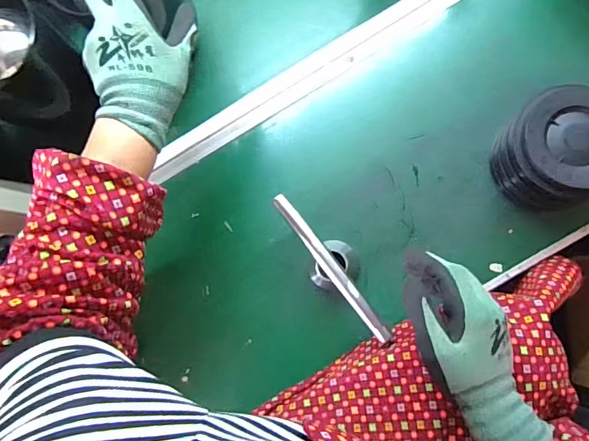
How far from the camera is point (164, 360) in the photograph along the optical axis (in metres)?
0.55

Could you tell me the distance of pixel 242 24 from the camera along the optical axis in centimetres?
59.8

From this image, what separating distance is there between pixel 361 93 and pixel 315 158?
0.11m

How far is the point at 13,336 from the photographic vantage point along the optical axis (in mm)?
304

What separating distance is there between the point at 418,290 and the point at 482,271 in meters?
0.19

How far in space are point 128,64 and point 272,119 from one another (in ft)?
0.75

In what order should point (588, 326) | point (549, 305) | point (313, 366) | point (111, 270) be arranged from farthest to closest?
point (588, 326) > point (313, 366) > point (549, 305) > point (111, 270)

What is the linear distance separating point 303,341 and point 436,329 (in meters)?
0.22

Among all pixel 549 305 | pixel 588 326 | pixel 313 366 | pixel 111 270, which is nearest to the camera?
pixel 111 270

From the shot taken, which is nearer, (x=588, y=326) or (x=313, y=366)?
(x=313, y=366)

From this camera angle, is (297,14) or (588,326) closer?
(297,14)

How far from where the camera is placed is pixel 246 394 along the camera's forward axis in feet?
1.76

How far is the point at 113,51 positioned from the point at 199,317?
1.087 feet

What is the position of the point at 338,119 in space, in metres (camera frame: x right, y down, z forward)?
(0.058, -0.133, 0.560)

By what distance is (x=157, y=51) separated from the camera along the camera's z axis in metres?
0.38

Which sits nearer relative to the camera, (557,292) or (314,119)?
(557,292)

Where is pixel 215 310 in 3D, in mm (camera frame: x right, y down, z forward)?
(-103, 118, 553)

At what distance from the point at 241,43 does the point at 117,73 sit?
0.27m

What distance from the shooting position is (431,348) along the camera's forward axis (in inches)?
14.20

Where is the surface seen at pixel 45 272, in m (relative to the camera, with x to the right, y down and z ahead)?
(-0.190, 0.040, 0.324)

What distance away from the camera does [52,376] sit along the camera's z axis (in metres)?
0.27

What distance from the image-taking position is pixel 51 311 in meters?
0.32

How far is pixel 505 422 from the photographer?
0.35 meters
